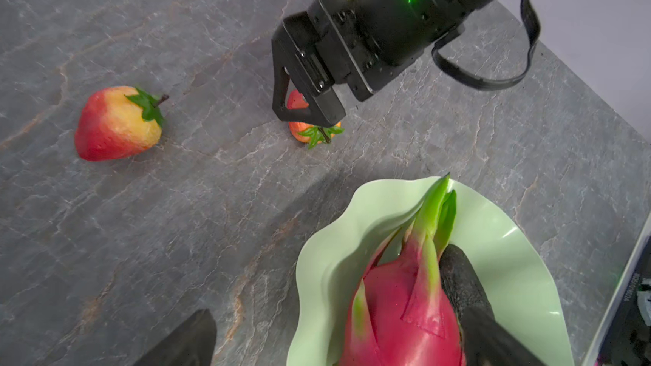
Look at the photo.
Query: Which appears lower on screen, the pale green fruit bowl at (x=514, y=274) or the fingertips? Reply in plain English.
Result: In the picture, the fingertips appear lower than the pale green fruit bowl at (x=514, y=274).
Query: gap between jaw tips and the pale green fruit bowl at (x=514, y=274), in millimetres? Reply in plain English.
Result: Measured at the fingertips, my distance to the pale green fruit bowl at (x=514, y=274) is 218 millimetres.
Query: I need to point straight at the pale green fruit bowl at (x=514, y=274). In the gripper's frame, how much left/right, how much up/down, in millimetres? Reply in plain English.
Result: To line the gripper up with the pale green fruit bowl at (x=514, y=274) in its own frame, it should move 168 millimetres right and 88 millimetres down.
